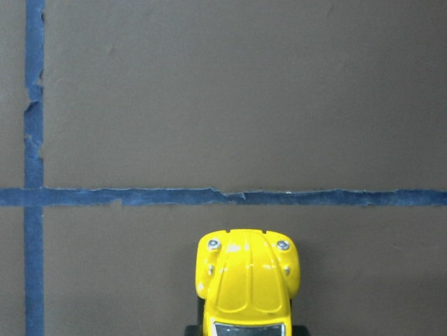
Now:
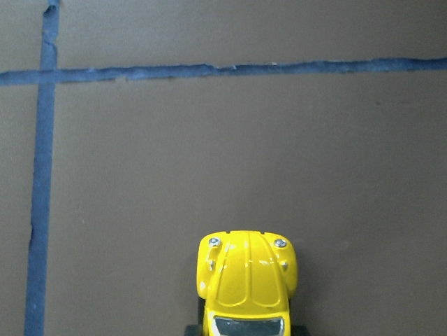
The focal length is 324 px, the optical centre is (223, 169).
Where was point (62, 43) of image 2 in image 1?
[48, 156]
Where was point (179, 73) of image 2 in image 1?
[181, 199]
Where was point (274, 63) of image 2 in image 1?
[288, 191]
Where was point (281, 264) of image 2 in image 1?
moved
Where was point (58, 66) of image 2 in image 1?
[45, 185]
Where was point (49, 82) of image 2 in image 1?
[35, 204]
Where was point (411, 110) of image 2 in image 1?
[428, 253]
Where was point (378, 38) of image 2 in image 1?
[409, 165]
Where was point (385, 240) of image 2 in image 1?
out of view
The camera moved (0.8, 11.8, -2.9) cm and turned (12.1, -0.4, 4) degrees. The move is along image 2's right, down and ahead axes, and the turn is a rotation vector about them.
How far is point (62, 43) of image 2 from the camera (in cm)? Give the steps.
In image 1: (48, 156)
Lens distortion: small
Without the rotation = (48, 156) rotated by (-12.1, 0.4, -4) degrees = (50, 237)
Shift in y = 237 - 43 = 194 px
Pixels from centre = 237 - 169 = 68 px
Depth = (focal length * move down - pixels from centre * move ahead) / shift = (324 * 11.8 - 68 * (-2.9)) / 194 = (3823.2 - (-197.2)) / 194 = 4020.4 / 194 = 20.7 cm
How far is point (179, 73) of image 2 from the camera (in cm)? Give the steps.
In image 1: (181, 199)
Lens distortion: small
Without the rotation = (181, 199) rotated by (-12.1, 0.4, -4) degrees = (186, 273)
Shift in y = 273 - 73 = 200 px
Pixels from centre = 273 - 169 = 104 px
Depth = (focal length * move down - pixels from centre * move ahead) / shift = (324 * 11.8 - 104 * (-2.9)) / 200 = (3823.2 - (-301.6)) / 200 = 4124.8 / 200 = 20.6 cm
